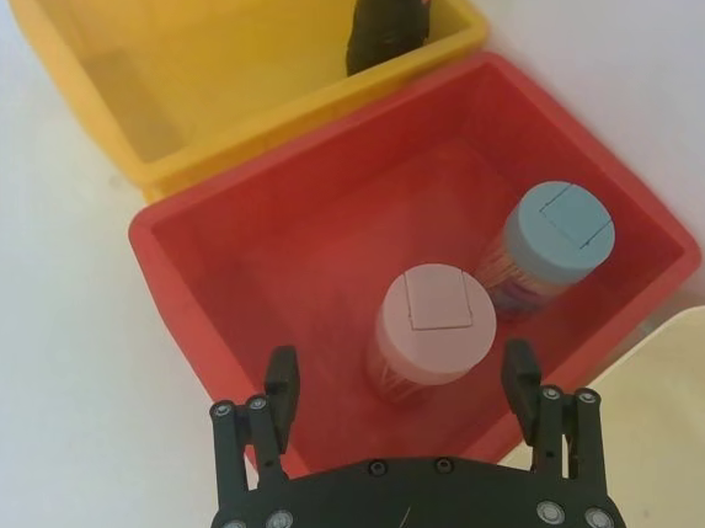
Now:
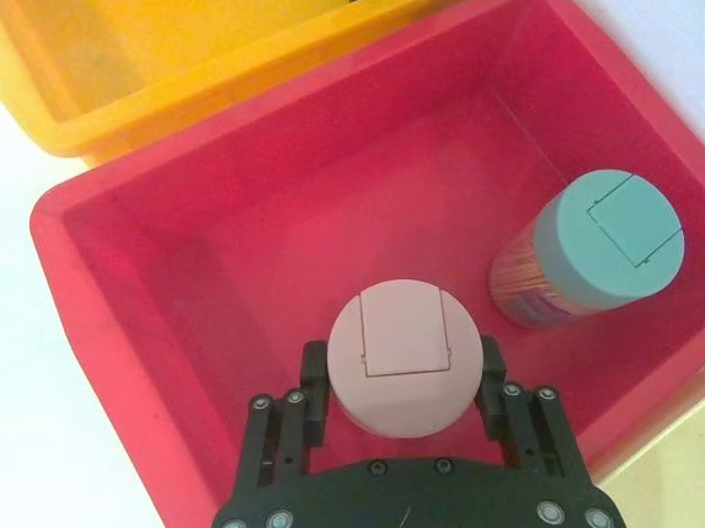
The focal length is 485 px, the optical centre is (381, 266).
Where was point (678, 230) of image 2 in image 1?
[609, 221]
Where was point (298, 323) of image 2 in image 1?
[321, 323]
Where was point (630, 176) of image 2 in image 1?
[569, 185]
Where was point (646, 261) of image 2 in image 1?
[588, 244]
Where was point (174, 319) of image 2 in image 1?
[219, 323]
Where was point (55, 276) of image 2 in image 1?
[149, 271]
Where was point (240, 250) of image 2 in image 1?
[270, 267]
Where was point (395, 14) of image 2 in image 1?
[387, 82]
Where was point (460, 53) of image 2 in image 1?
[437, 109]
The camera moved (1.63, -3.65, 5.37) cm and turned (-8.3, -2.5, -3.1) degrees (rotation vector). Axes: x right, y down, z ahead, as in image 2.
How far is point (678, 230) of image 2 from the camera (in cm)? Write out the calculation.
In image 1: (609, 221)
Lens distortion: small
Without the rotation = (609, 221) rotated by (8.3, 2.5, 3.1) degrees = (645, 161)
Disparity in y = 161 - 230 = -69 px
Pixels from centre = 161 - 266 = -105 px
Depth = (focal length × move down - pixels from centre × move ahead) / disparity = (485 × (-3.65) - (-105) × 5.37) / (-69) = (-1770.25 - (-563.85)) / (-69) = -1206.4 / (-69) = 17.5 cm
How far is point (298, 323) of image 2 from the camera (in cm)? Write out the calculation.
In image 1: (321, 323)
Lens distortion: small
Without the rotation = (321, 323) rotated by (8.3, 2.5, 3.1) degrees = (342, 250)
Disparity in y = 250 - 323 = -73 px
Pixels from centre = 250 - 266 = -16 px
Depth = (focal length × move down - pixels from centre × move ahead) / disparity = (485 × (-3.65) - (-16) × 5.37) / (-73) = (-1770.25 - (-85.92)) / (-73) = -1684.33 / (-73) = 23.1 cm
